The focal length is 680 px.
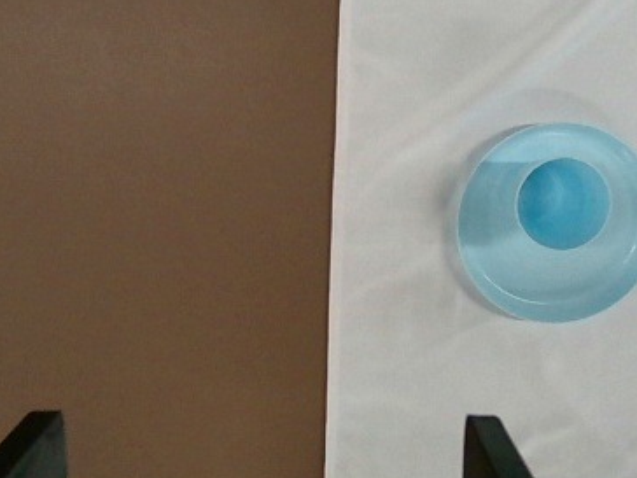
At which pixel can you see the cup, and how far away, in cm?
(562, 202), 60.8 cm

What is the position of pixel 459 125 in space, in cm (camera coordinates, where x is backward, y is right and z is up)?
(-61.6, 12.8, 10.4)

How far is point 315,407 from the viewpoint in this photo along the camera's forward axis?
668mm

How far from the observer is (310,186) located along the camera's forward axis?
62.7 centimetres

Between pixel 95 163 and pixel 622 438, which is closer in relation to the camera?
pixel 95 163

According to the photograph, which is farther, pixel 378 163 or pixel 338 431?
pixel 338 431

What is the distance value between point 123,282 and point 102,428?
5.84 inches

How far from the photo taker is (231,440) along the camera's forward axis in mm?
674

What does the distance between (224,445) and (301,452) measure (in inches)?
2.98

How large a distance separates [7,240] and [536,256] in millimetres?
495

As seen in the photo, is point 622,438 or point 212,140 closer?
point 212,140

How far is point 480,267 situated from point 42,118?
0.427 m

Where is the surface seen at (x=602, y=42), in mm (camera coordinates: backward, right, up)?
(-605, 257, 177)

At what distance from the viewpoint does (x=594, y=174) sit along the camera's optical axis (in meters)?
0.580

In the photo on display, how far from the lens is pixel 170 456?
2.219 ft

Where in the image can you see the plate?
[494,268]

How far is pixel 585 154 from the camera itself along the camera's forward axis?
618 mm

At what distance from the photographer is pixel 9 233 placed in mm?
633

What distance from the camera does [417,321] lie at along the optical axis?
652mm
